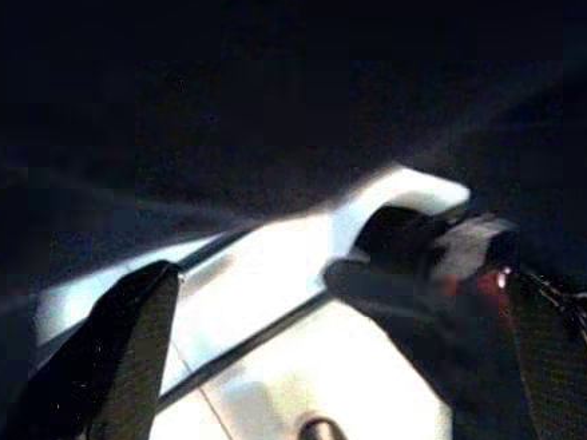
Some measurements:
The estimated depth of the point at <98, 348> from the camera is 83 millimetres.
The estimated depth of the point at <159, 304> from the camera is 102 millimetres.
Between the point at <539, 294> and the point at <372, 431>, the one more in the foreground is the point at <539, 294>.
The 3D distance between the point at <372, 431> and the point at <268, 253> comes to 270 millimetres.
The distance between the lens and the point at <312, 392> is 717 millimetres.
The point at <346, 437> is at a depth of 712 millimetres.
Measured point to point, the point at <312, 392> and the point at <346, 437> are 74 millimetres apart.
